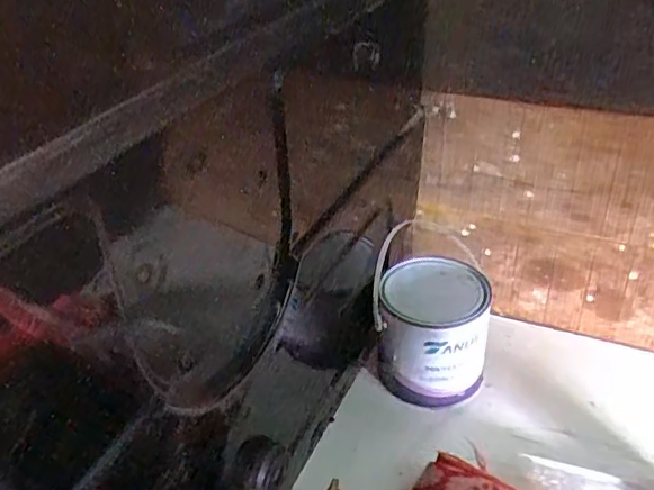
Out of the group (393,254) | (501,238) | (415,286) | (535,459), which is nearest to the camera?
(535,459)

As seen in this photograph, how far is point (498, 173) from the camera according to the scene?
0.874 meters

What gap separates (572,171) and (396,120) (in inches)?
9.39

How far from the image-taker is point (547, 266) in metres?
0.915

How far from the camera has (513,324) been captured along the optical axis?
38.53 inches

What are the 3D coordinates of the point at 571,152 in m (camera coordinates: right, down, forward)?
(0.314, -0.119, 0.809)

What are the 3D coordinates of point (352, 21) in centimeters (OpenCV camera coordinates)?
(2.9, -25.1, 70.7)

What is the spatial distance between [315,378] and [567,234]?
0.407 metres

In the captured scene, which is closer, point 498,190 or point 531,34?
point 531,34

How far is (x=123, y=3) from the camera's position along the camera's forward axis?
1.630 ft

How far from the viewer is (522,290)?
948 mm

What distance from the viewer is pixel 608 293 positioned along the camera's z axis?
89.7 cm

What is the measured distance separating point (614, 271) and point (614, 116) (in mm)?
235

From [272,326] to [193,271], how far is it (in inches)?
3.74

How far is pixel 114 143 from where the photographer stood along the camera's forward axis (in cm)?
55.5

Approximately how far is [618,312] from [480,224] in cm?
23.2

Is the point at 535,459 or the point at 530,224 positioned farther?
the point at 530,224

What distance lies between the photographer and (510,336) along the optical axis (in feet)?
3.152

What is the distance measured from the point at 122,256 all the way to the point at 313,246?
0.288 m

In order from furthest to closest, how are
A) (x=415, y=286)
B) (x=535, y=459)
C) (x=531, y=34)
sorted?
(x=415, y=286)
(x=535, y=459)
(x=531, y=34)

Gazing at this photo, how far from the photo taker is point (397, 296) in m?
0.810

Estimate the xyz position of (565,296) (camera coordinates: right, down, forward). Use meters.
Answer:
(0.351, 0.075, 0.925)

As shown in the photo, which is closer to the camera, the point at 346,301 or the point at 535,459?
the point at 535,459
